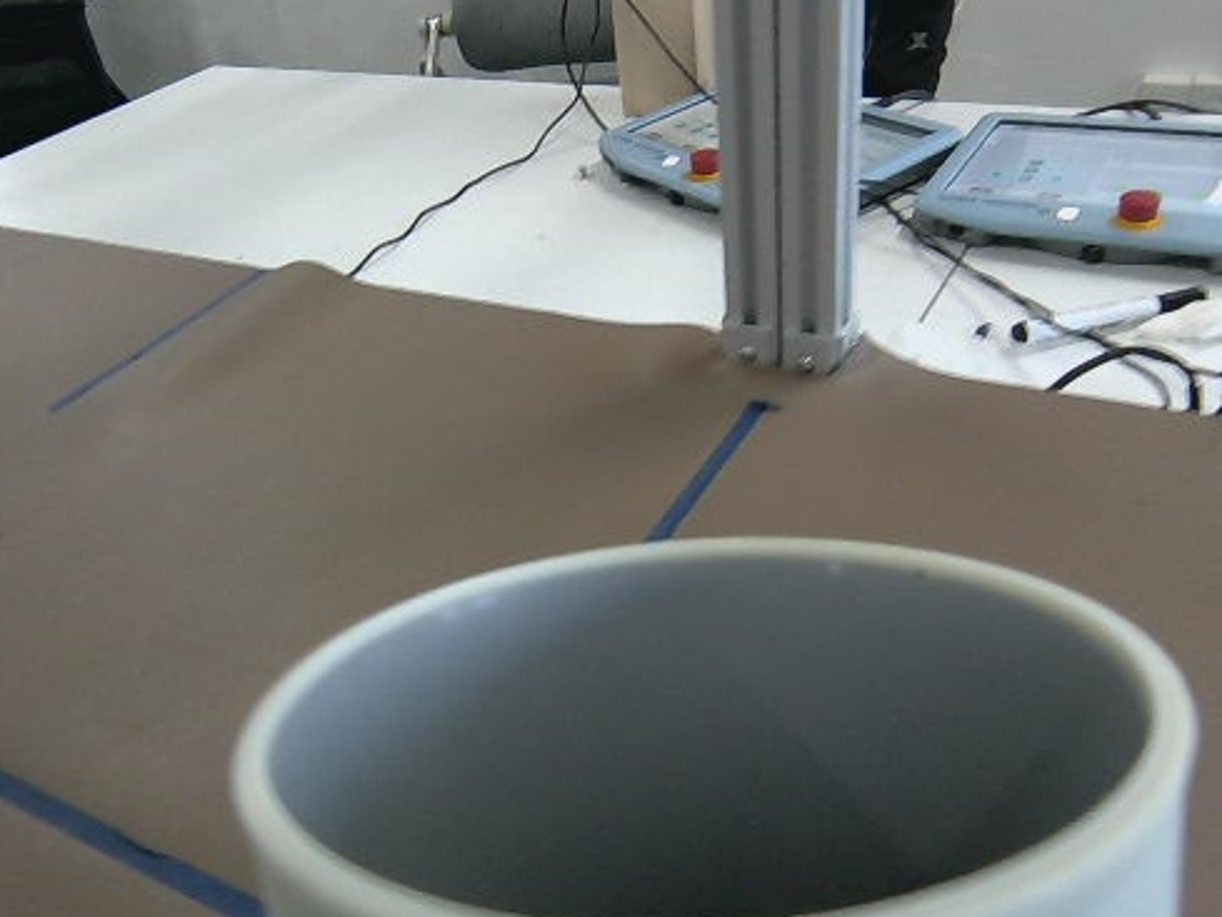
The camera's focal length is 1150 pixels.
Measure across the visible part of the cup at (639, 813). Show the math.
Real size ≈ 8.1 cm
Edges: (241, 813), (1183, 813)
Size in the image = 1183 − 241 = 942 px
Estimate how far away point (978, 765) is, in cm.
12.7
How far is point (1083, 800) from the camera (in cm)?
11.2
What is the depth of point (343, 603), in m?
0.515
